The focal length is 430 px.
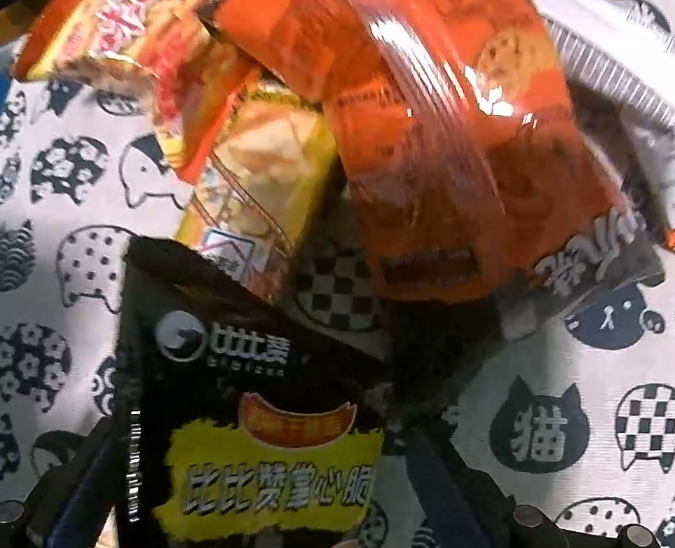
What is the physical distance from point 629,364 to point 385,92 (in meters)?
0.129

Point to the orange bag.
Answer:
(432, 101)

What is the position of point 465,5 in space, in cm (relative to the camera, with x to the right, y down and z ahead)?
(3.2, -6.1, 8.2)

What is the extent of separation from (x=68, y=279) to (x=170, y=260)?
10.4 centimetres

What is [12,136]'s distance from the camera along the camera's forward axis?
7.12 inches

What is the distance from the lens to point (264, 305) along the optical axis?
100 millimetres

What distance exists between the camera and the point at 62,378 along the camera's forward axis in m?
0.146

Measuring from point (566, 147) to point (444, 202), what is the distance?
32 mm

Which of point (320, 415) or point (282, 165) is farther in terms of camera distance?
point (282, 165)

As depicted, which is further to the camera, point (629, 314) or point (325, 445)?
point (629, 314)

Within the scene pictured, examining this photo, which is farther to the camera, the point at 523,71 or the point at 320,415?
the point at 320,415

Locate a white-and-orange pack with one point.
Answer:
(657,94)

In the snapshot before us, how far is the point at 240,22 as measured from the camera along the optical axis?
11.4cm

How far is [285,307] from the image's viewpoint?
153 millimetres

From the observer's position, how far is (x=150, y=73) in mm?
129

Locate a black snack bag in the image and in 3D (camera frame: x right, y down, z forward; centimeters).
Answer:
(257, 458), at (-1.7, 4.1, 8.9)

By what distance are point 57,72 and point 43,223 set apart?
69 mm

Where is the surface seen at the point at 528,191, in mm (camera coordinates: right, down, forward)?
(42, -18, 87)

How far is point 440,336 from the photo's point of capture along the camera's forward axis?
0.364 ft

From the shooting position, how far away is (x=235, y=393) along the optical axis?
0.287 ft
